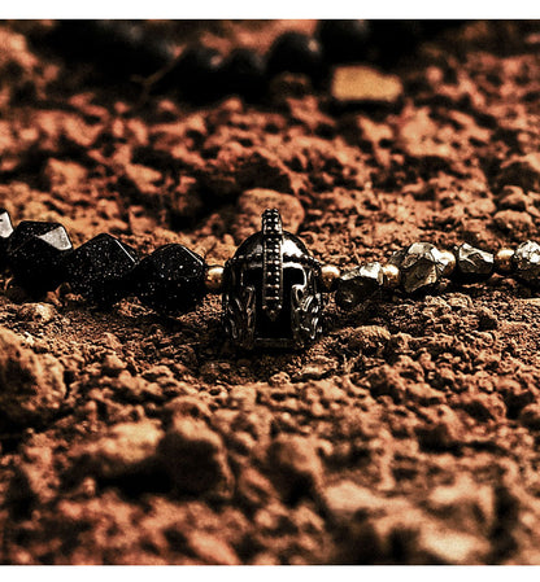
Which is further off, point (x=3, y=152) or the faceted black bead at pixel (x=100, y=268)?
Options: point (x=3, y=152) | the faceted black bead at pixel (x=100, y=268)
point (x=3, y=152)
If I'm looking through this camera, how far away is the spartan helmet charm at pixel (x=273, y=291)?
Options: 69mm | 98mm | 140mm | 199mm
98mm
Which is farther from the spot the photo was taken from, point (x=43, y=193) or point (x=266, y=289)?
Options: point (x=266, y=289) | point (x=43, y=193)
point (x=43, y=193)
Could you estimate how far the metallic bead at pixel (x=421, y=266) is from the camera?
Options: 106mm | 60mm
106mm
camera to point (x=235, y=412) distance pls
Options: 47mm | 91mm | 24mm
91mm
